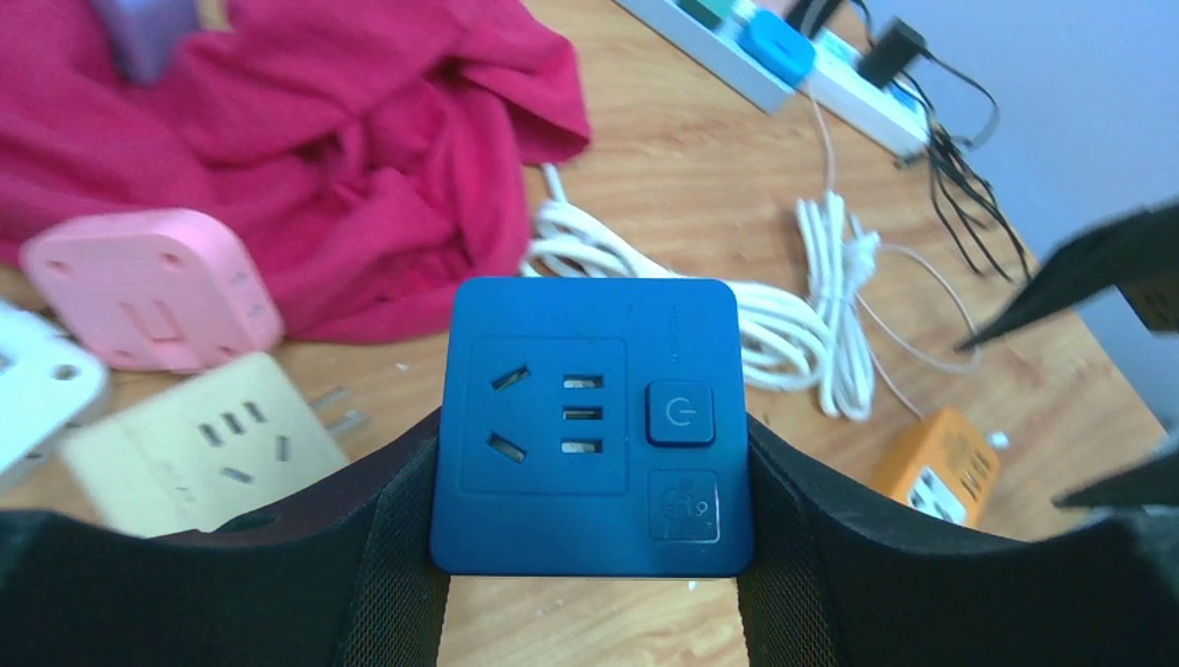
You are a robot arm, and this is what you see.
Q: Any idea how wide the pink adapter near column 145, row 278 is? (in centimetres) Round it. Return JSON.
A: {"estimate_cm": 7}
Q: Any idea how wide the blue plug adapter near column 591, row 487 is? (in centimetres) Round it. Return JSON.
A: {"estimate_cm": 6}
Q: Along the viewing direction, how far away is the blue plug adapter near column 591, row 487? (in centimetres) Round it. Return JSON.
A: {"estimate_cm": 11}
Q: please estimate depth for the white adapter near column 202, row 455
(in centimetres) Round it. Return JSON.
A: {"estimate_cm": 17}
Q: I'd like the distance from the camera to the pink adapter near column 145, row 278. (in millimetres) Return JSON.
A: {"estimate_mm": 186}
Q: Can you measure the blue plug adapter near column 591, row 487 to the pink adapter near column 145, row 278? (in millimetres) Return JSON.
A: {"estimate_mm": 167}
